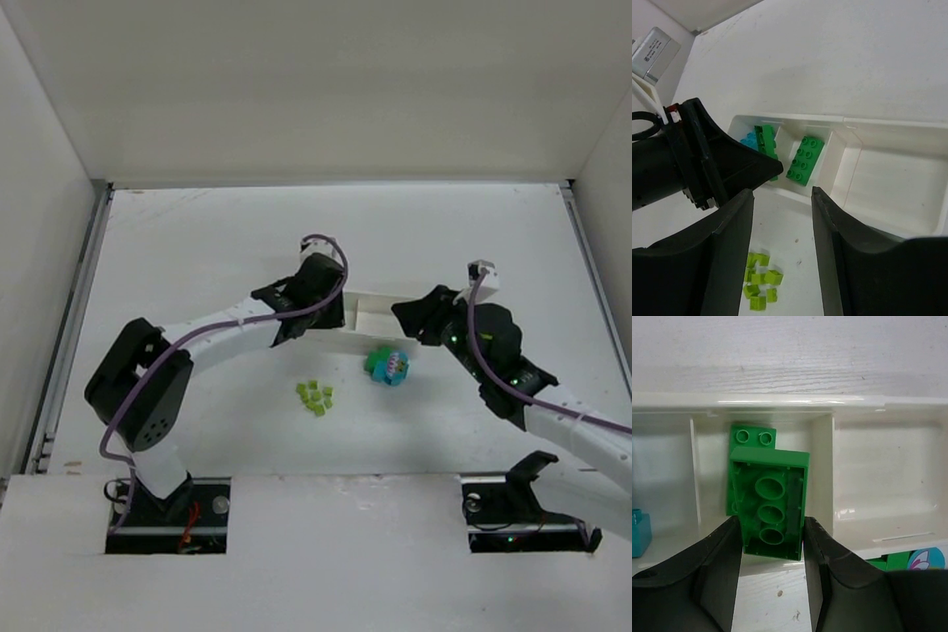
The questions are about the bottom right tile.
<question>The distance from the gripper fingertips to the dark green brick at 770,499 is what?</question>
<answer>0.029 m</answer>
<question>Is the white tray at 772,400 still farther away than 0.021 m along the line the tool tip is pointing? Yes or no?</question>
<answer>Yes</answer>
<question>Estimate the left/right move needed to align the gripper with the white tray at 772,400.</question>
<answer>0.002 m left</answer>
